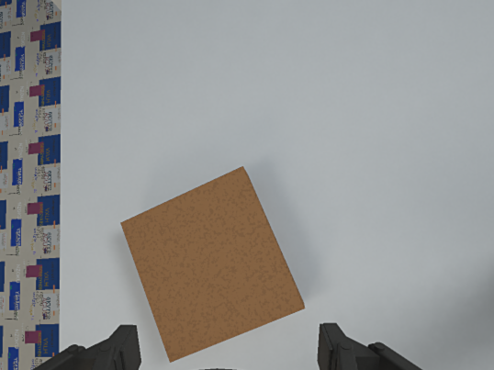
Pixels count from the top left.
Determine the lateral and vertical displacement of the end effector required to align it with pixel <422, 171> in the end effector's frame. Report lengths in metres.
0.21 metres to the right and 0.06 metres up, then it's aligned.
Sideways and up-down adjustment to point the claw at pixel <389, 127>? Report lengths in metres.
Roughly 0.17 metres to the right and 0.10 metres up.
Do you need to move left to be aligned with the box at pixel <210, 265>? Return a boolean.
True
